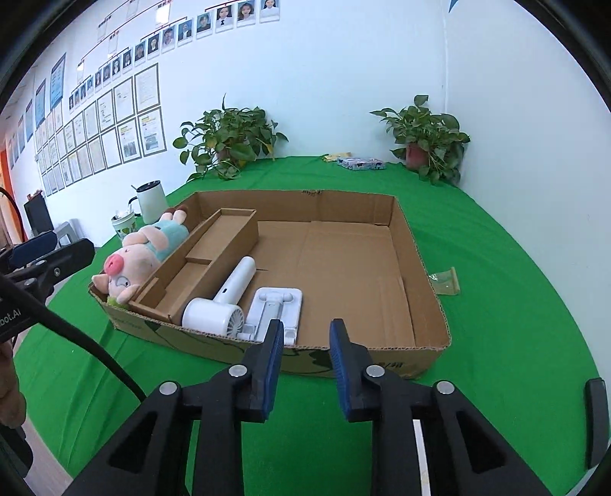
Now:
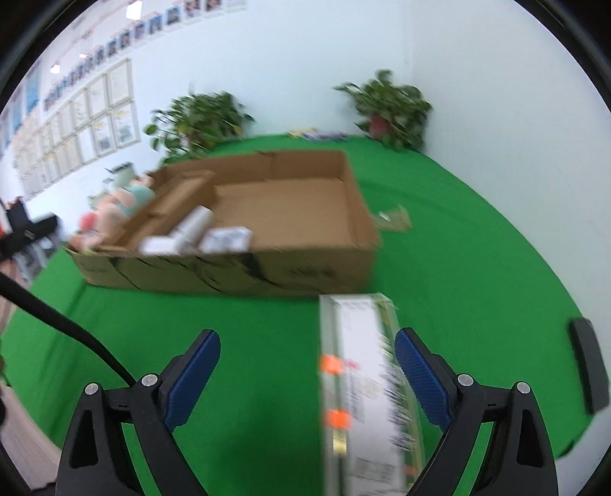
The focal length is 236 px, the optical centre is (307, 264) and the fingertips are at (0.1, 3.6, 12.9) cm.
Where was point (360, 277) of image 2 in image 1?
[423, 366]
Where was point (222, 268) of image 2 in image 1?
[285, 355]
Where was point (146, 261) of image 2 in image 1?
[190, 334]
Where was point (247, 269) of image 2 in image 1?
[314, 359]
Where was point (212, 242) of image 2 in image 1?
[263, 308]
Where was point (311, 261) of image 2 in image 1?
[383, 358]
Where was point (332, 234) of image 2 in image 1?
[389, 306]
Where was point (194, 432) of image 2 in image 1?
out of view
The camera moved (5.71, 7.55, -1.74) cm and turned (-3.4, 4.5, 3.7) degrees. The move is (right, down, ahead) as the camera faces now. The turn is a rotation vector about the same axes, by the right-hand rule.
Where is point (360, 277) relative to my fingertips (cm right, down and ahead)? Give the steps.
Same point in image 1: (423, 366)
Lens distortion: too large to triangulate
Depth ≈ 24.6 cm
Right of the camera = (x - centre x) · depth / focal length = (360 - 307) · 24.6 / 236 = 5.5 cm
Down from the camera = (y - centre y) · depth / focal length = (277 - 264) · 24.6 / 236 = 1.4 cm
From the fingertips = (right, down, depth) - fingertips = (5.5, 1.4, 24.6) - (0.1, 3.6, 12.9) = (5.4, -2.2, 11.7) cm
Between the fingers? no
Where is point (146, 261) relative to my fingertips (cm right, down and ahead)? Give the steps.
Same point in image 1: (190, 334)
Lens distortion: too large to triangulate
Depth ≈ 23.5 cm
Right of the camera ≈ -19.4 cm
Down from the camera ≈ -0.4 cm
From the fingertips = (right, down, depth) - fingertips = (-19.4, -0.4, 23.5) - (0.1, 3.6, 12.9) = (-19.5, -4.0, 10.6) cm
Between the fingers? no
